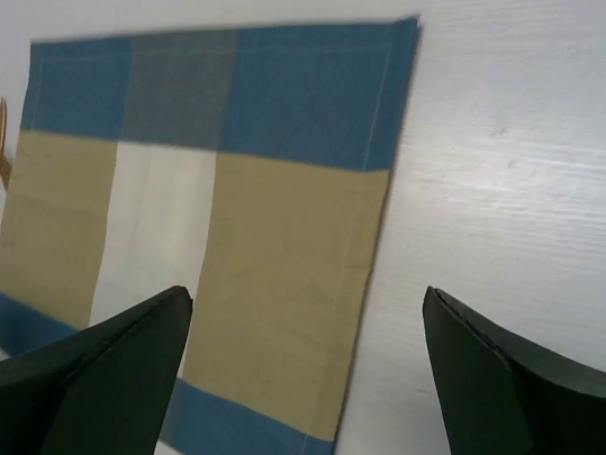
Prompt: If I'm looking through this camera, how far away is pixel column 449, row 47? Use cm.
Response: About 30.0 cm.

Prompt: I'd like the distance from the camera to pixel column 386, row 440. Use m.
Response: About 0.293 m.

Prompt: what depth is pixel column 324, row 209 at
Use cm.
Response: About 33.4 cm.

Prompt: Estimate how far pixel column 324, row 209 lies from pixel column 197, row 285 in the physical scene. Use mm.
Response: About 139 mm.

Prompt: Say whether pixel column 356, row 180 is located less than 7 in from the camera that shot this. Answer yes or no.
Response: No.

